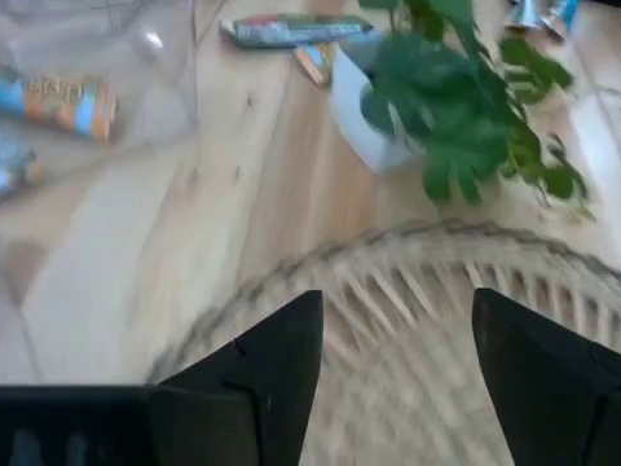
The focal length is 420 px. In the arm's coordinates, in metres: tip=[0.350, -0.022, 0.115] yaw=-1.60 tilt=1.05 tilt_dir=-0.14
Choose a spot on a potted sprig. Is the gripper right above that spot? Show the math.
Potted sprig: at (446, 99)
Spot straight below the gripper: (343, 427)
Offset right in the image ≈ 0.033 m
Offset up in the image ≈ 0.126 m
Image right, in the arm's axes = (cos(yaw), sin(yaw)) = (cos(-1.60), sin(-1.60)) = (-0.029, -1.000)
Image up, in the arm's axes = (-sin(yaw), cos(yaw)) = (1.000, -0.029)
Move = offset right × image right + offset up × image up = 0.033 × (-0.029, -1.000) + 0.126 × (1.000, -0.029) = (0.125, -0.037) m
Target = tip + move = (0.350, -0.022) + (0.125, -0.037) = (0.475, -0.059) m
Length of the move = √(0.125² + (-0.037)²) = 0.130 m
Lined up (within 0.02 m)? 0.130 ≥ 0.02, so no
